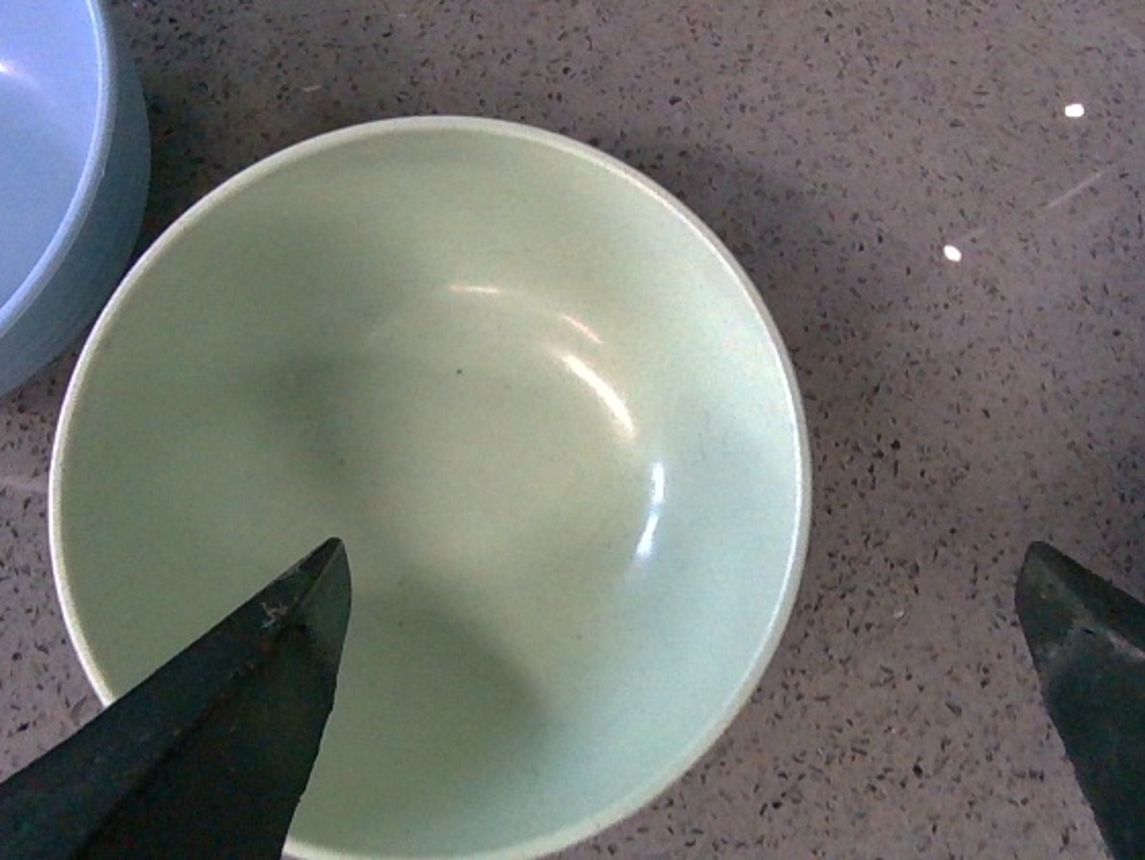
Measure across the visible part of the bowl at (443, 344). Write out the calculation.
Real size ≈ 13.1 cm
Edge pixels: (148, 254), (727, 723)
Size in the image = √((727 - 148)² + (723 - 254)²) = 745 px
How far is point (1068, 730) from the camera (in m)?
0.090
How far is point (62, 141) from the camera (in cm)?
20.4
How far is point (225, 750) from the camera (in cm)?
7.2
